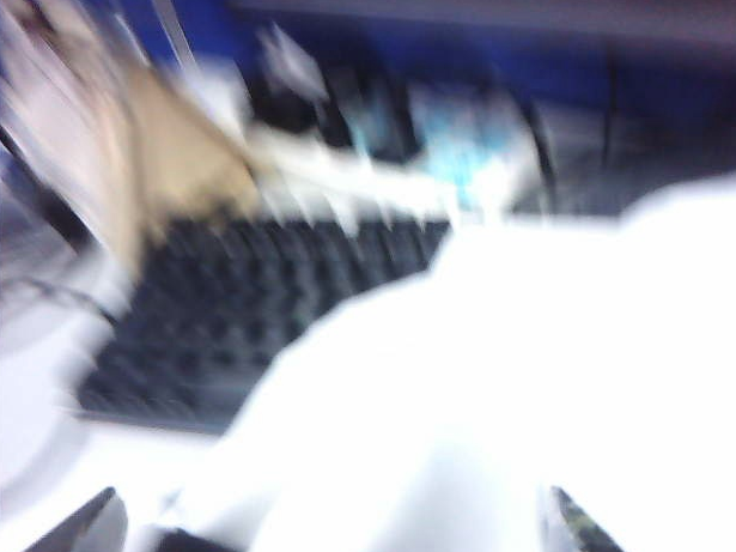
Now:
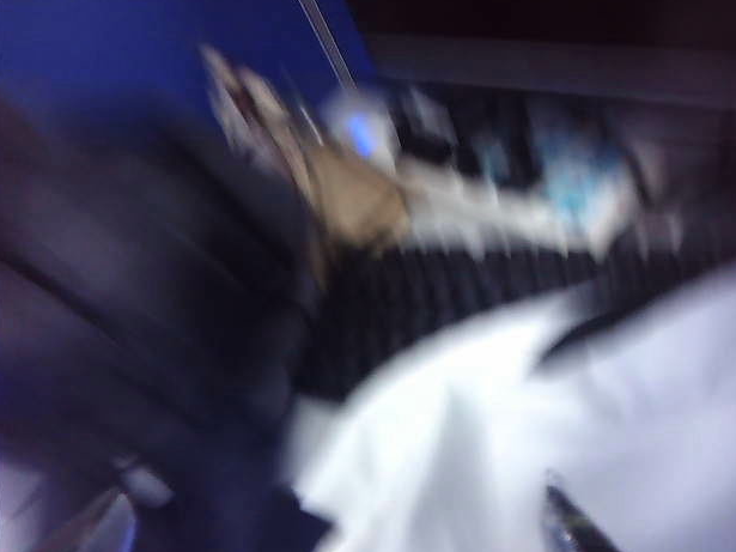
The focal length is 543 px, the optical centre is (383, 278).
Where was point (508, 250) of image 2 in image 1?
[388, 222]
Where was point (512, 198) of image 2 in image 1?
[390, 171]
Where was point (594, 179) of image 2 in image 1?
[481, 150]
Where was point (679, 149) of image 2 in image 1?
[568, 124]
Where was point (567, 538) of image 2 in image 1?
on the gripper
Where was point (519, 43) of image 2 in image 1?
out of view
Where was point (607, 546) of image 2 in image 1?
on the gripper
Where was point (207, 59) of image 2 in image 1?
out of view
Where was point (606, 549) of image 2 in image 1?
on the gripper
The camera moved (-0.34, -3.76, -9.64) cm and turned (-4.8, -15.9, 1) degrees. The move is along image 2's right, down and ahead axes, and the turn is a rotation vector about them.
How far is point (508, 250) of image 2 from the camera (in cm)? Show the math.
Match in image 1: (388, 222)
Lens distortion: small
Without the rotation = (388, 222) rotated by (4.8, 15.9, -1) degrees = (543, 170)
Shift in y = 170 − 250 = -80 px
Pixels from centre = 170 − 278 = -108 px
Depth = (focal length × move down − pixels from centre × move ahead) ÷ shift = (543 × (-3.76) − (-108) × (-9.64)) ÷ (-80) = (-2041.68 − 1041.12) ÷ (-80) = -3082.8 ÷ (-80) = 38.5 cm
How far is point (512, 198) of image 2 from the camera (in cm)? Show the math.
Match in image 1: (390, 171)
Lens distortion: small
Without the rotation = (390, 171) rotated by (4.8, 15.9, -1) degrees = (545, 115)
Shift in y = 115 − 198 = -83 px
Pixels from centre = 115 − 278 = -163 px
Depth = (focal length × move down − pixels from centre × move ahead) ÷ shift = (543 × (-3.76) − (-163) × (-9.64)) ÷ (-83) = (-2041.68 − 1571.32) ÷ (-83) = -3613 ÷ (-83) = 43.5 cm
